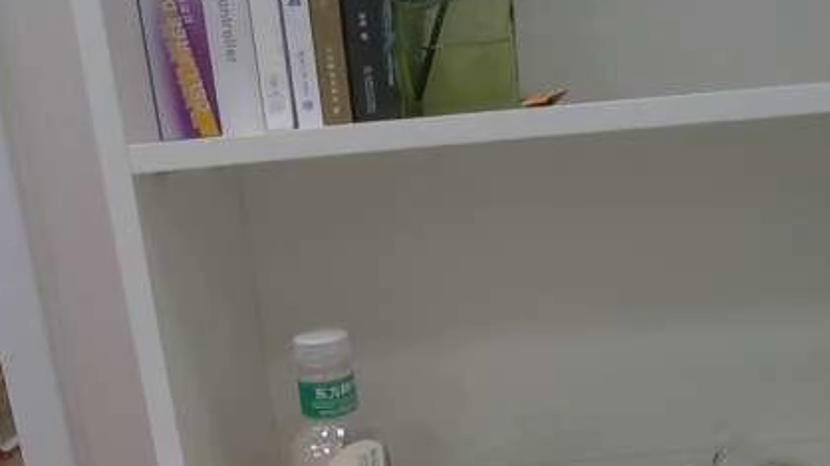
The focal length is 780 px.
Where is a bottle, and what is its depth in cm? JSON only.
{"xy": [336, 451], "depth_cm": 54.9}
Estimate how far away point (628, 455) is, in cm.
79.0
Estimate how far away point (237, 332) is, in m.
0.676
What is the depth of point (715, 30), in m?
0.697
